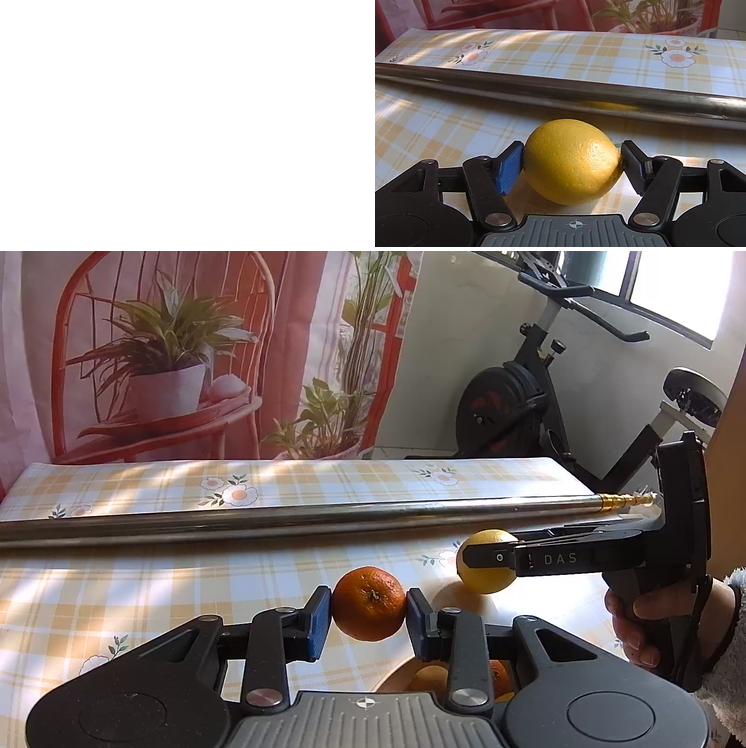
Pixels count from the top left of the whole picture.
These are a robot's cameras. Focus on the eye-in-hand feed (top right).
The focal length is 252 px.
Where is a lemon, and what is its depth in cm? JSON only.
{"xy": [571, 160], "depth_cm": 11.4}
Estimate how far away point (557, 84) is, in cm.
21.3
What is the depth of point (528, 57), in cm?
30.6
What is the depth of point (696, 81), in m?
0.228
